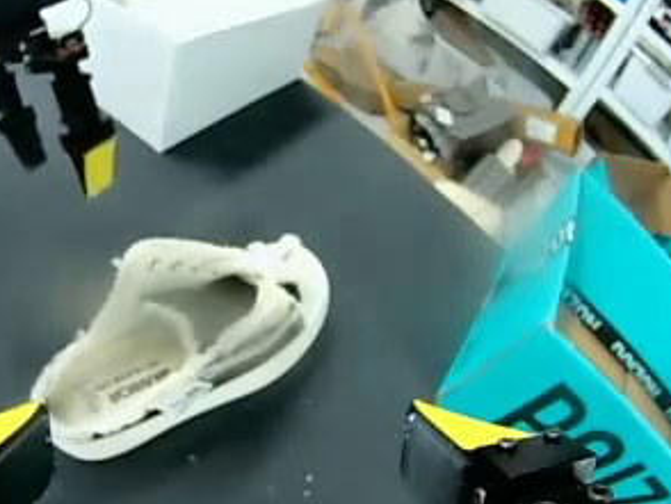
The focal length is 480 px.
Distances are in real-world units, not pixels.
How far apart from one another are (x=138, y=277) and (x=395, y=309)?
0.275m

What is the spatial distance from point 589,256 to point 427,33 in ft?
7.062

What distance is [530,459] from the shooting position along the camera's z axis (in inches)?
3.14

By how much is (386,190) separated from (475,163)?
1406 mm

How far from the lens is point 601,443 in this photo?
342 millimetres

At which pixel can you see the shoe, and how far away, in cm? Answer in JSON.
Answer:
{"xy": [181, 340], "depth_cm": 33.3}

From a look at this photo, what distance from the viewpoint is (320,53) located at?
2279 mm

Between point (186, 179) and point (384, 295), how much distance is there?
0.241 meters

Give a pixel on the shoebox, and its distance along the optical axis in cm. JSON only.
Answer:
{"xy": [619, 363], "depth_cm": 58.5}

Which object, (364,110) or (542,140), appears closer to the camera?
(542,140)

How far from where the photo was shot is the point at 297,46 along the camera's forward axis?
0.619 meters

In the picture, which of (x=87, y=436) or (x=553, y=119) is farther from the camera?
(x=553, y=119)

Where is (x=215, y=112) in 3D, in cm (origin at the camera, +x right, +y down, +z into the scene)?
(-13.9, -16.6, 54.4)

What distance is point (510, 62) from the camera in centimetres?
240.7

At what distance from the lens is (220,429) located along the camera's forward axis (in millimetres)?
345

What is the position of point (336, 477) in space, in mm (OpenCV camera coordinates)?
(7, 180, 359)

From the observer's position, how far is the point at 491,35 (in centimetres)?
238.4

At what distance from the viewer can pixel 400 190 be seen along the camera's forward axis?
615mm

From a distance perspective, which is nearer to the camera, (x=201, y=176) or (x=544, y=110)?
(x=201, y=176)
